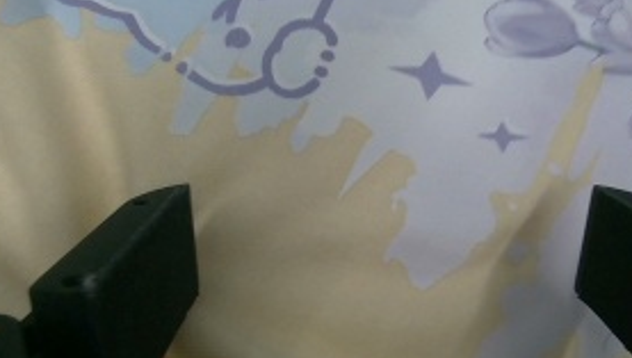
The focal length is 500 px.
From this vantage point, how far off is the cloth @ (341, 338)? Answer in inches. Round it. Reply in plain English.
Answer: It's roughly 4 inches from the lens.
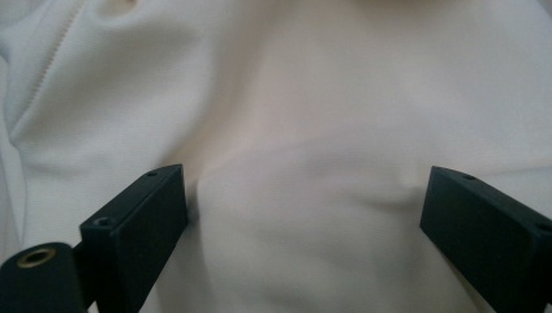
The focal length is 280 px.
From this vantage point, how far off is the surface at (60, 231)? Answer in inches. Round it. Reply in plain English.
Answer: It's roughly 4 inches from the lens.
